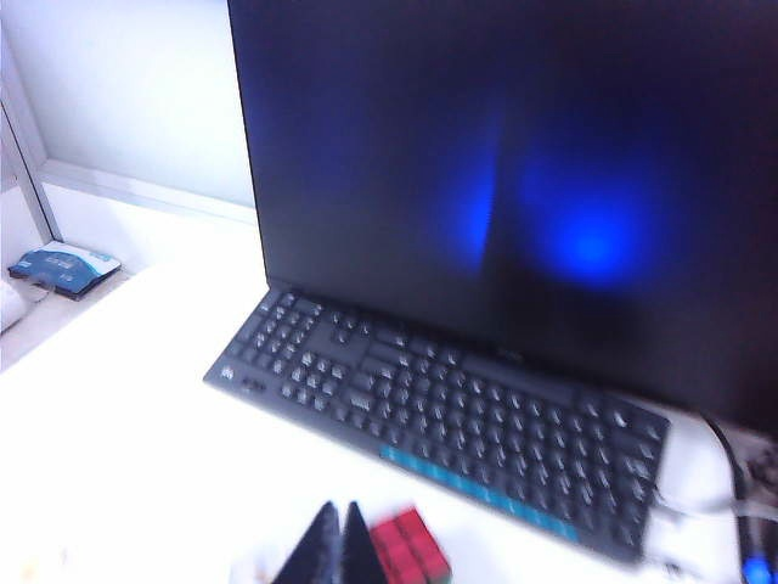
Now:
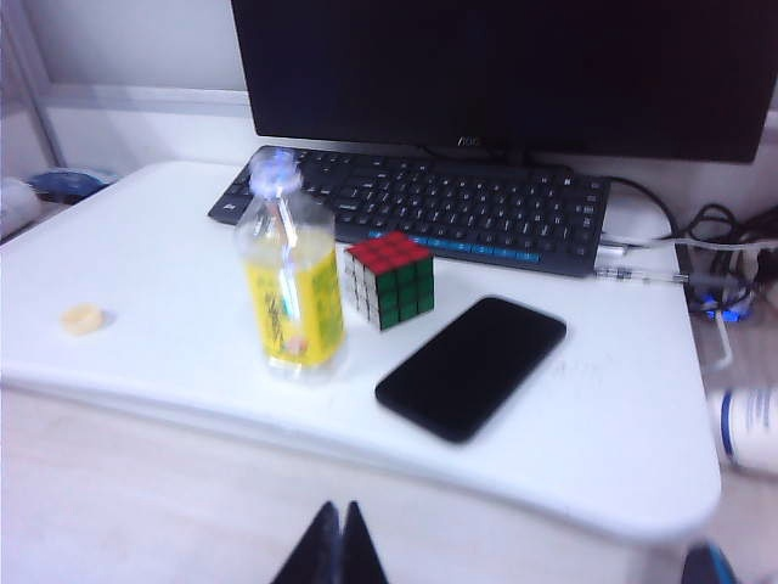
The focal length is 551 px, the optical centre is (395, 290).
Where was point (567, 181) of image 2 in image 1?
[619, 420]
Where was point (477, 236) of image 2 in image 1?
[507, 484]
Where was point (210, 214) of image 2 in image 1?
[206, 380]
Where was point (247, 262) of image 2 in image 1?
out of view
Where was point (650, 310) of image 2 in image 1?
out of view
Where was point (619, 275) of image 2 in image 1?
[670, 569]
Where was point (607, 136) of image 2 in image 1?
[674, 389]
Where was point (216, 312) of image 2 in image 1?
[196, 568]
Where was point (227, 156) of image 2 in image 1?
[236, 269]
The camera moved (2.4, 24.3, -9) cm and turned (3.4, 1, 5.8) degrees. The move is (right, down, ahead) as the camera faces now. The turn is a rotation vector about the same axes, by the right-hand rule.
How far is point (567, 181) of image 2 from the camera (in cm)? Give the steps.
Same point in image 1: (619, 420)
Lens distortion: small
With the camera's turn undone = (619, 420) rotated by (-3.4, -1, -5.8) degrees = (625, 431)
Disparity in y = 431 - 181 = 250 px
Pixels from centre = 431 - 290 = 141 px
Depth = (focal length * move down - pixels from centre * move ahead) / disparity = (551 * 24.3 - 141 * (-9)) / 250 = (13389.3 - (-1269)) / 250 = 14658.3 / 250 = 58.6 cm
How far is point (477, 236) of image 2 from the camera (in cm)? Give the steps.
Same point in image 1: (507, 484)
Lens distortion: small
With the camera's turn undone = (507, 484) rotated by (-3.4, -1, -5.8) degrees = (520, 509)
Disparity in y = 509 - 236 = 273 px
Pixels from centre = 509 - 290 = 219 px
Depth = (focal length * move down - pixels from centre * move ahead) / disparity = (551 * 24.3 - 219 * (-9)) / 273 = (13389.3 - (-1971)) / 273 = 15360.3 / 273 = 56.3 cm
